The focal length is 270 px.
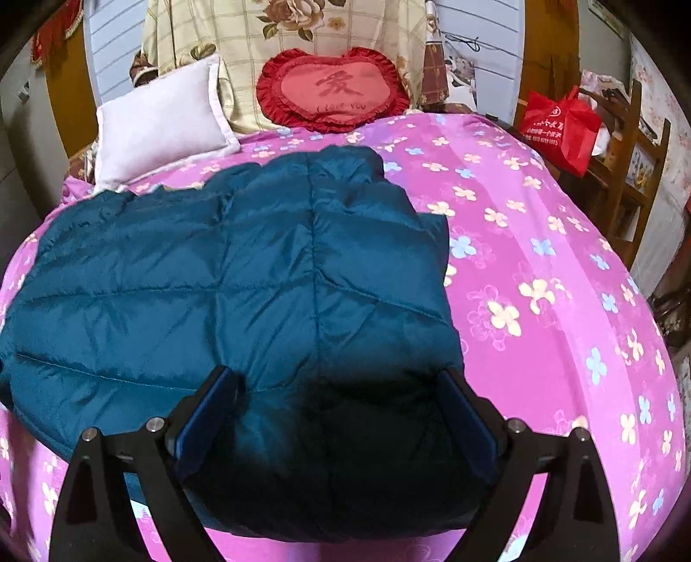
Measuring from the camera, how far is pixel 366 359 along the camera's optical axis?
11.7 cm

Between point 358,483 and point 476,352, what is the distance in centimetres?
13.9

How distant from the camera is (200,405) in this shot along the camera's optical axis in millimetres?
80

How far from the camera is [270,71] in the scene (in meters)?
0.572

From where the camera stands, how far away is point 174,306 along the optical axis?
129 mm

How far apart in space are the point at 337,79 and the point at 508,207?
613 mm

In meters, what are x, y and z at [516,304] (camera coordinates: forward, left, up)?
(0.206, -0.173, -0.008)

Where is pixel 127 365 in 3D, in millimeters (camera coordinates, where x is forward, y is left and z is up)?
(110, 114, -39)

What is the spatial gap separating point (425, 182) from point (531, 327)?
258 mm

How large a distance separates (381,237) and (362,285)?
0.033m

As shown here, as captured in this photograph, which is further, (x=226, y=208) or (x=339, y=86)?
(x=339, y=86)

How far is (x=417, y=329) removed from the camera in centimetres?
12.5

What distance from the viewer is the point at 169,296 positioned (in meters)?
0.131

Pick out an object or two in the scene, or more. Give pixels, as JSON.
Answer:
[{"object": "red bag", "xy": [562, 125]}]

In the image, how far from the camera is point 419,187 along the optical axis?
0.341 meters

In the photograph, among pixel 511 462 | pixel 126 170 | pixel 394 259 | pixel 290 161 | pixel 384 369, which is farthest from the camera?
pixel 126 170

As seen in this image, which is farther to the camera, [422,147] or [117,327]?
[422,147]

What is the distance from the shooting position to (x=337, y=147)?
0.232 m
